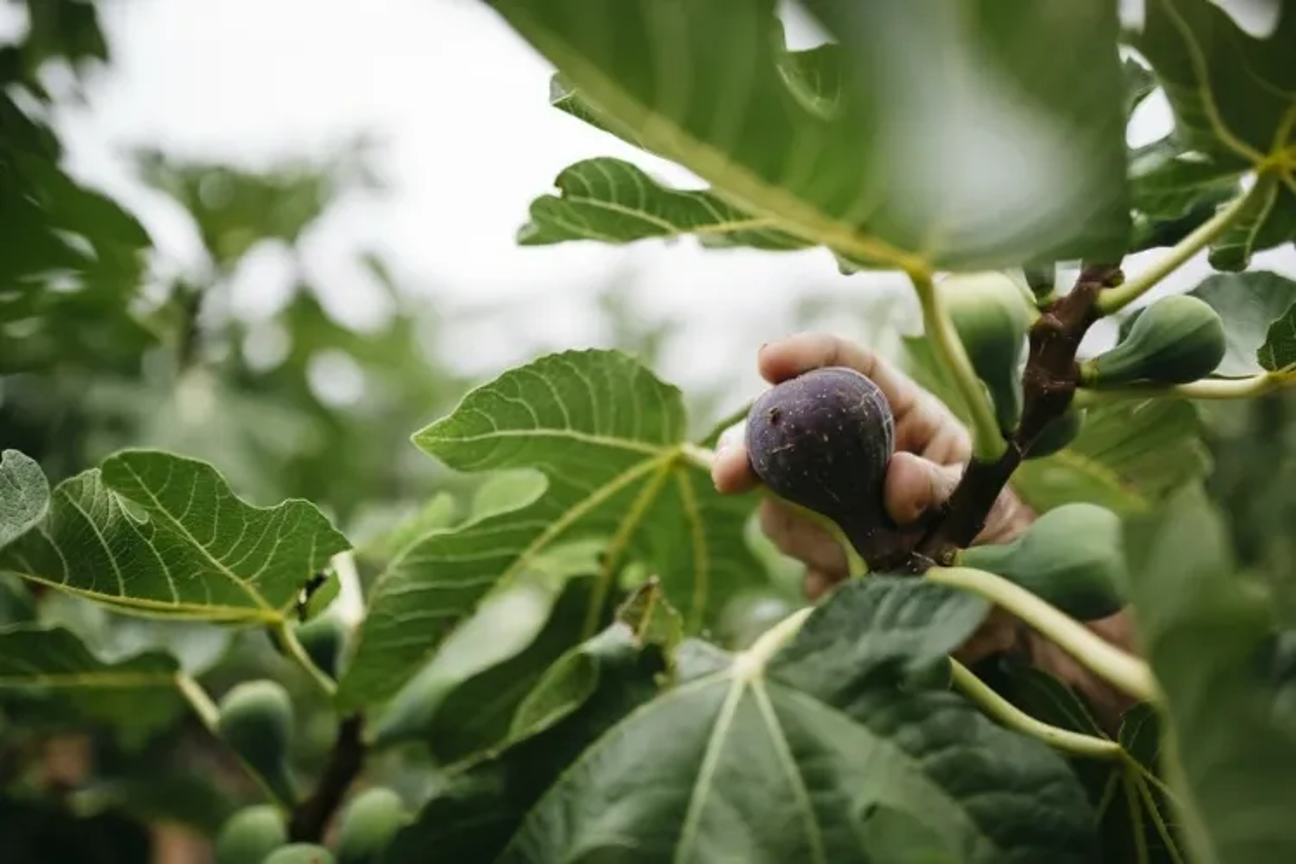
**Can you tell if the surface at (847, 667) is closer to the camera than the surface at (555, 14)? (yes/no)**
No.

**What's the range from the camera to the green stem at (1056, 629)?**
20 in from the camera.

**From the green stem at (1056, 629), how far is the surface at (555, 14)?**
Looks like 8 in.

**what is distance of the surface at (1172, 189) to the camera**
The depth is 22 in.

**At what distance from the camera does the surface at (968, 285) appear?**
The camera is 21 in from the surface at (968, 285).

